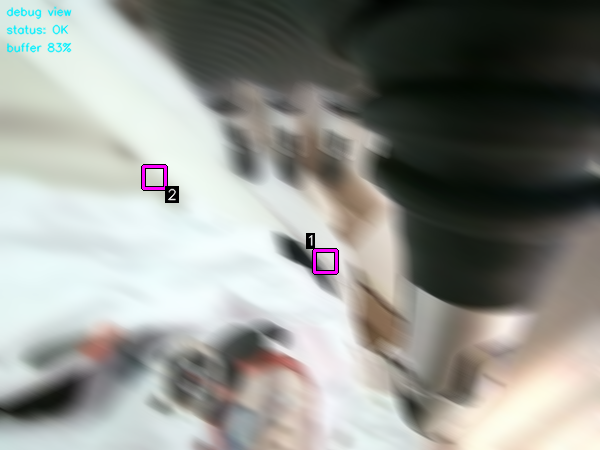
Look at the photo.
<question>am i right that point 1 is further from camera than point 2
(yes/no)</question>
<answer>yes</answer>
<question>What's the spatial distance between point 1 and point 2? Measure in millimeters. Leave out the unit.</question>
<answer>629</answer>
